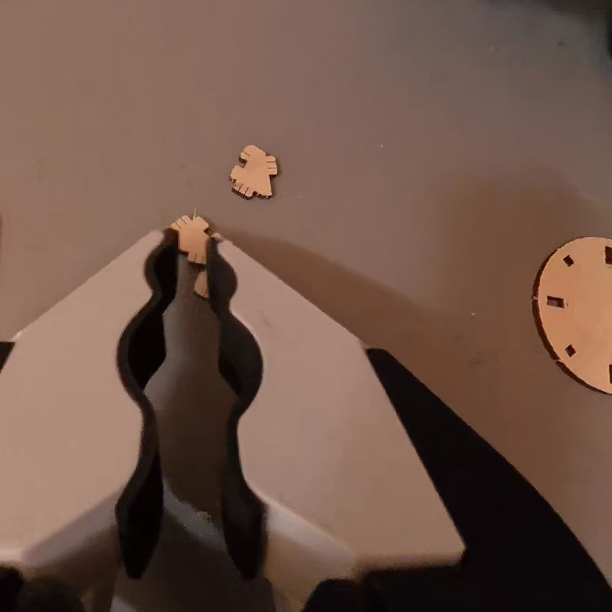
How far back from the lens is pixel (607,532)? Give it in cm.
19.2 centimeters
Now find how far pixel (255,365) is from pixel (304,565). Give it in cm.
3.5 centimeters
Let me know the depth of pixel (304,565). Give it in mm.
71 millimeters
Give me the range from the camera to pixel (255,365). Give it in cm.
9.7 centimeters
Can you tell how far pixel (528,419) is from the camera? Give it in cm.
19.1 centimeters
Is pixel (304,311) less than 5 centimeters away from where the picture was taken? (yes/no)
no
